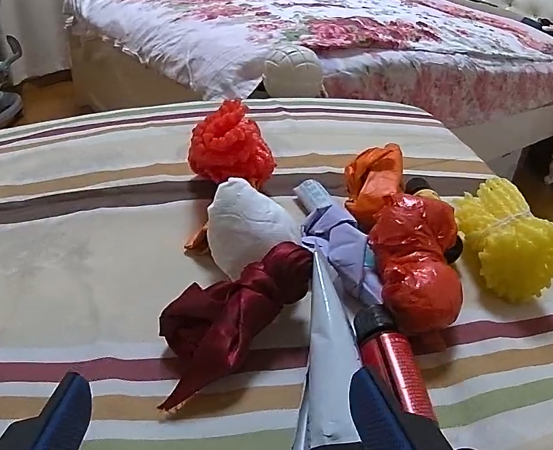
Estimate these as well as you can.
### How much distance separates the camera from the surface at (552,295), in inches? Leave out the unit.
9.2

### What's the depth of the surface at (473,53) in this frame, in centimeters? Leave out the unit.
96.8

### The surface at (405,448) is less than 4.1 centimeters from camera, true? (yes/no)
No

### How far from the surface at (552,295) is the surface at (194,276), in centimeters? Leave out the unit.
23.2

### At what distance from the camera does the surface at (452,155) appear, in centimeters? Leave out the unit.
37.6

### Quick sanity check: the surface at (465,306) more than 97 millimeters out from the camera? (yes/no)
Yes

